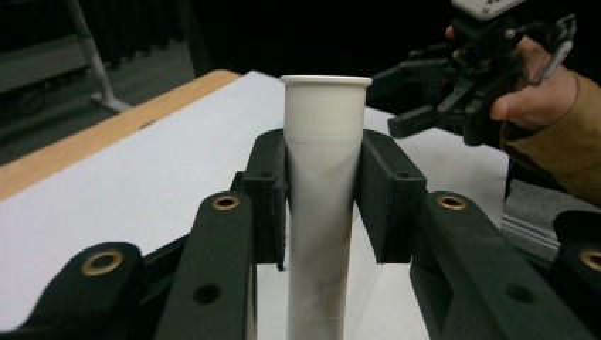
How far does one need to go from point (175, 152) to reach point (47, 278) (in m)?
0.206

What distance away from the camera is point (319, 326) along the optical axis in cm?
11.9

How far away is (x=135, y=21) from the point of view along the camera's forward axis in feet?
7.022

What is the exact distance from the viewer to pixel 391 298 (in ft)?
0.946

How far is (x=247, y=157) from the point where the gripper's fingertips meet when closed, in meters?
0.337

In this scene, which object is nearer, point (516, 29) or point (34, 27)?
point (516, 29)

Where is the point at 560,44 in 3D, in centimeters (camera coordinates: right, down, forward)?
(23.8, -11.5, 28.0)

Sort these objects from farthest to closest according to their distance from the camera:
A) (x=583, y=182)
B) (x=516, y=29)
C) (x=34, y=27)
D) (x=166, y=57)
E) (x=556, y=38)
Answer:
(x=166, y=57) → (x=34, y=27) → (x=583, y=182) → (x=556, y=38) → (x=516, y=29)

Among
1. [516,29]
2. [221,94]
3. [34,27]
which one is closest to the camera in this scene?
[516,29]

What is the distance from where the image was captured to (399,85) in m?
0.340

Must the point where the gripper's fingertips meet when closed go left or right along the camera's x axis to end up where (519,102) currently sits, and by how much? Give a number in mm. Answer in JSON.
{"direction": "right", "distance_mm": 192}

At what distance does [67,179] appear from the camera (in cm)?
38.3

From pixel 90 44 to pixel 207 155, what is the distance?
5.085ft

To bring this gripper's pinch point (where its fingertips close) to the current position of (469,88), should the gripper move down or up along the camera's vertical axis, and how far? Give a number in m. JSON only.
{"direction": "up", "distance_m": 0.075}

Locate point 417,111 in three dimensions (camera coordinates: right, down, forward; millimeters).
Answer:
(107, -54, 281)

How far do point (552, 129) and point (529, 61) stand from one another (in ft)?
0.245

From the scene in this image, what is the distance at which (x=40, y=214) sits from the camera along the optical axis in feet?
1.116

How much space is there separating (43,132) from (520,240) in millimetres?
2255

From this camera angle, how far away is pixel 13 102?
175.7 cm

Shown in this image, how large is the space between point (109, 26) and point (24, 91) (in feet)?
2.122

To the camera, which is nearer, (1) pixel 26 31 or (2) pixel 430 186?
(2) pixel 430 186

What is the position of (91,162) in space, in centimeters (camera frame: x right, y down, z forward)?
(-28.0, -1.1, 40.9)

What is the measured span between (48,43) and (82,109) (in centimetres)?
40.7

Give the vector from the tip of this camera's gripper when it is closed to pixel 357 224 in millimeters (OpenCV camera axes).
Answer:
(56, 61, 244)

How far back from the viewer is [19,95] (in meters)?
1.793

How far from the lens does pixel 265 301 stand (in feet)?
0.918
